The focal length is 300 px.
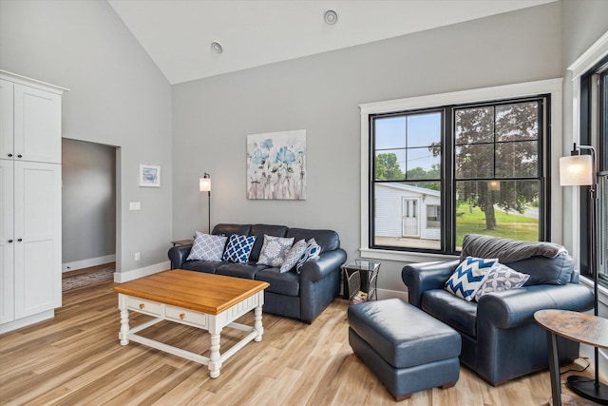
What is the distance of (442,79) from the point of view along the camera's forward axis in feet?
11.5

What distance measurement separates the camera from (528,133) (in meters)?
3.20

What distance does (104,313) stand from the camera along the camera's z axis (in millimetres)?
3428

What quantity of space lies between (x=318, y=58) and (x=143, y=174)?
3294mm

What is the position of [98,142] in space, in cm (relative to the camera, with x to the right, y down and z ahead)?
(-294, -87, 430)

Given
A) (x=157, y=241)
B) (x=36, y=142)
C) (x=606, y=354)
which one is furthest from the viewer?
(x=157, y=241)

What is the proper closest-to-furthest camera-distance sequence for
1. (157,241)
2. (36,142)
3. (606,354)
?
(606,354) → (36,142) → (157,241)

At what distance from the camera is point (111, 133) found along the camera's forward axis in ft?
14.6

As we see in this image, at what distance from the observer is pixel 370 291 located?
330 centimetres

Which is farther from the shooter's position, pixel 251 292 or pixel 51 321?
pixel 51 321

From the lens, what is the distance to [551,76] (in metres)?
3.06

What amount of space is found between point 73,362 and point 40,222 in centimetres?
160

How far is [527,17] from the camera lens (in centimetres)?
312

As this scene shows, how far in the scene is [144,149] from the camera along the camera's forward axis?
4953 millimetres

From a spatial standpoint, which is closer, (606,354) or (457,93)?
(606,354)

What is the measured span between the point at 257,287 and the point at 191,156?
3306 millimetres

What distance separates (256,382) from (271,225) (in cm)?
231

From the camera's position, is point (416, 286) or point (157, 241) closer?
point (416, 286)

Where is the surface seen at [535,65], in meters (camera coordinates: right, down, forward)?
(2.39, -1.42, 3.12)

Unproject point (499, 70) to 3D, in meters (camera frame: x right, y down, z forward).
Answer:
(2.11, -1.43, 3.25)

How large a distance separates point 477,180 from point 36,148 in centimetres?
472

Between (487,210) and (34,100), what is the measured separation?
4.94 m

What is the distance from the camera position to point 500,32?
323 centimetres
